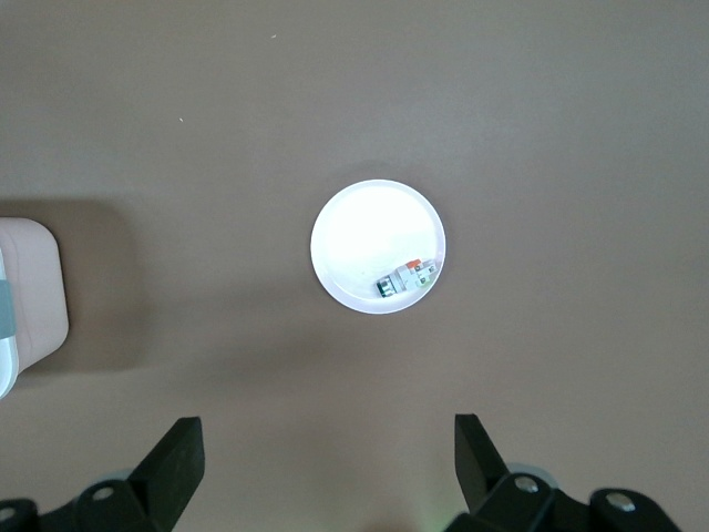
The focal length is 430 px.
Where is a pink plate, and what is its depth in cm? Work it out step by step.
Position in the image: (356, 249)
Edge pixels: (310, 247), (445, 247)
Size in the image = 445 - 310 = 135 px
Real size: about 18.6 cm
Distance = focal length * real size / size in the image = 430 * 18.6 / 135 = 59.2 cm
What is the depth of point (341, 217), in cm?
59.4
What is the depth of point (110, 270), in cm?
61.6
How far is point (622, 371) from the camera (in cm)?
62.9
